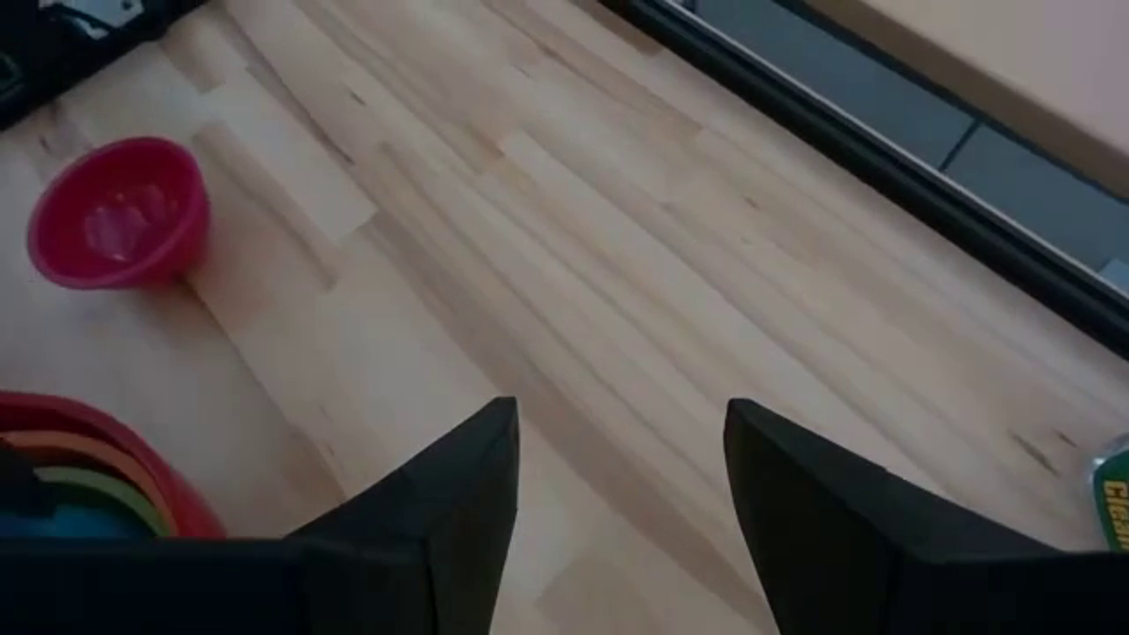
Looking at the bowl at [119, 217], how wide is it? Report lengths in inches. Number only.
4.6

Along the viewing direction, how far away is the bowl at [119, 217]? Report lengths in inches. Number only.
16.2

